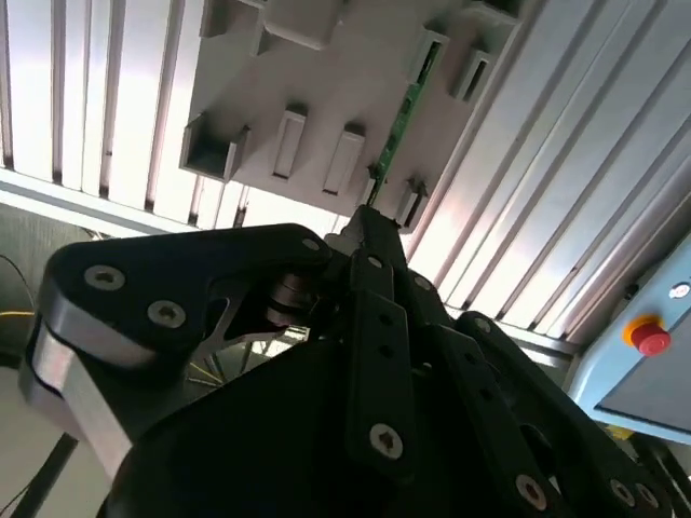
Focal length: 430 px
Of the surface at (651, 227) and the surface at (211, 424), the surface at (211, 424) is higher.
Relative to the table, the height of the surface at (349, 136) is 1.5 centimetres.
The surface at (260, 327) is 25.8 centimetres above the table.
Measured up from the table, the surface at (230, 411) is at 29.8 centimetres.
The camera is 34.1 centimetres above the table.
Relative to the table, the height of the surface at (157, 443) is 30.6 centimetres.
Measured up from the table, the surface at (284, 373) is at 28.6 centimetres.
